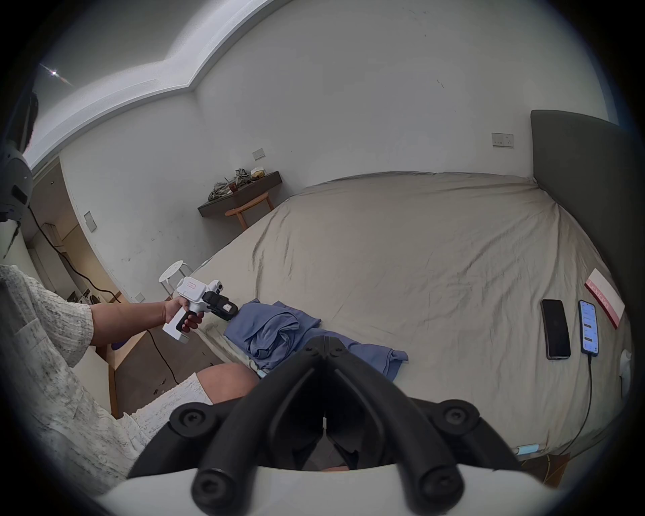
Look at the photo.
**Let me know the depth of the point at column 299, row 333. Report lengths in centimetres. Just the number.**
42.6

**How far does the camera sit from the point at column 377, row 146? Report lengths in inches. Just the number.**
49.1

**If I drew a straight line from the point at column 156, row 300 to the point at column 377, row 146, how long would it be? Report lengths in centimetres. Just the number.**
271.7

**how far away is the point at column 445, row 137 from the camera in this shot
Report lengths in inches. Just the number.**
37.5

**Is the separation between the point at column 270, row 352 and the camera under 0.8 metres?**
yes

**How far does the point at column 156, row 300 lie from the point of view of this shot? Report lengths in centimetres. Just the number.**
163.2

